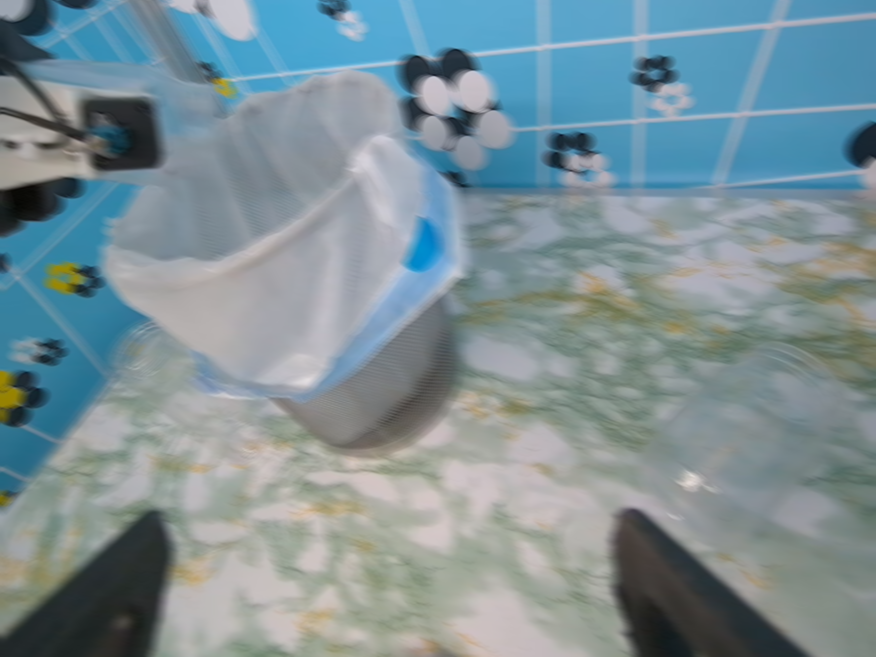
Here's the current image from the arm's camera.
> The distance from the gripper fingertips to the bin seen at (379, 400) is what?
The bin seen at (379, 400) sits 30.6 centimetres from the gripper's fingertips.
